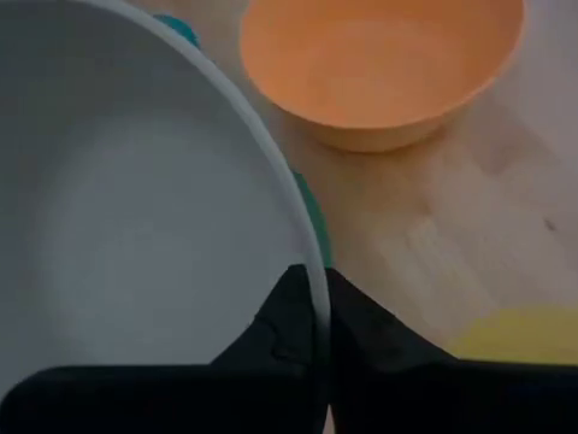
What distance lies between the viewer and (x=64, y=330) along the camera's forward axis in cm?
14.7

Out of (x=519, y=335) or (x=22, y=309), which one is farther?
(x=519, y=335)

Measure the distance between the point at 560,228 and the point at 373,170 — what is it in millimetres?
114

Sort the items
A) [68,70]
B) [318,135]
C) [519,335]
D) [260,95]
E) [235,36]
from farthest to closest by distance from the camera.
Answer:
[235,36] → [260,95] → [318,135] → [519,335] → [68,70]

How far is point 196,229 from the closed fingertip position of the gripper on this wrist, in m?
0.04

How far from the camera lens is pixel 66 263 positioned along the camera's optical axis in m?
0.15

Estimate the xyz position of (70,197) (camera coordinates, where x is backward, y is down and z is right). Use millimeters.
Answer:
(-142, -7, -82)

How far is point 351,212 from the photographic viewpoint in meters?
0.26

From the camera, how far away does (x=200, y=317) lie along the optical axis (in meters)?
0.13

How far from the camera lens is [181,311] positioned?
13.7 cm

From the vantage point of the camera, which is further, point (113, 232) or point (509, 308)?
point (509, 308)

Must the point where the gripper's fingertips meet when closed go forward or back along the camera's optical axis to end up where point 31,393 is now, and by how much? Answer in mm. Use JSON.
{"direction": "back", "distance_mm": 73}

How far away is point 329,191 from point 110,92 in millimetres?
173

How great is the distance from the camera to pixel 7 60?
112 mm

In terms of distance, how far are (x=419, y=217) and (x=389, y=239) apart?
2.4cm

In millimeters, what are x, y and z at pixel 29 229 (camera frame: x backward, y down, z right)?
(-144, 5, -100)

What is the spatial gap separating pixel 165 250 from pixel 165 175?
0.03 metres

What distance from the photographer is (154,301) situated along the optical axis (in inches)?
5.51

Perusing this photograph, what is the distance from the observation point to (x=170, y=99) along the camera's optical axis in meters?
0.12

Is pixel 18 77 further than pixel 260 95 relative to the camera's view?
No

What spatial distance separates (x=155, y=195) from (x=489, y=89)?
0.25 metres

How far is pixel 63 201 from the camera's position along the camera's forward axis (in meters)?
0.14

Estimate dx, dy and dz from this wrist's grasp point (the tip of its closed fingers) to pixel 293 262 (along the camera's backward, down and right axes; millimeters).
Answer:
(-2, -6, -4)

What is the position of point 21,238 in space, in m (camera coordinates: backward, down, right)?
(-0.144, 0.008, -0.103)

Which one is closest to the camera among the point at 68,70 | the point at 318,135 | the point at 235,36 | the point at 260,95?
the point at 68,70

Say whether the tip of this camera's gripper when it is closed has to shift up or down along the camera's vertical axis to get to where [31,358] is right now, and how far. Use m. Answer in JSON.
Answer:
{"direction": "down", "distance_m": 0.035}

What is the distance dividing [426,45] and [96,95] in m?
0.26
